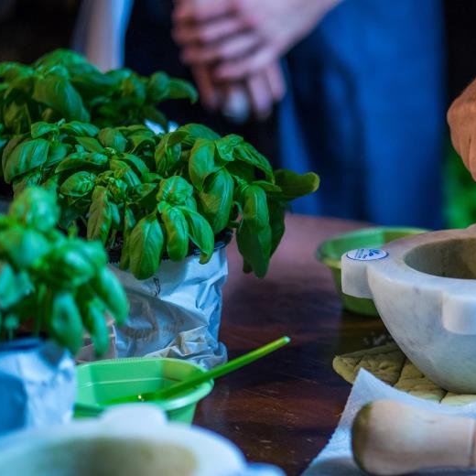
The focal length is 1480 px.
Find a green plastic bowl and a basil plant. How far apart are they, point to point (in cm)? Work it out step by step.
Green plastic bowl: at (136, 384), depth ≈ 107.9 cm
Basil plant: at (160, 190), depth ≈ 111.8 cm
Gap across the image ≈ 14.2 cm
Depth gap = 111.8 - 107.9 = 3.9 cm
Total distance = sqrt(gap across the image^2 + depth gap^2) = sqrt(14.2^2 + 3.9^2) = 14.7 cm
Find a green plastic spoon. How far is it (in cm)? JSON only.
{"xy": [203, 376], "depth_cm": 103.6}
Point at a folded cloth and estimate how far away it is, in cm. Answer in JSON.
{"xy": [429, 391], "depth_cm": 117.3}
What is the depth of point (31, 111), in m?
1.272
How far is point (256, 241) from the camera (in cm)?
117.9
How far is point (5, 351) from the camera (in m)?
0.939
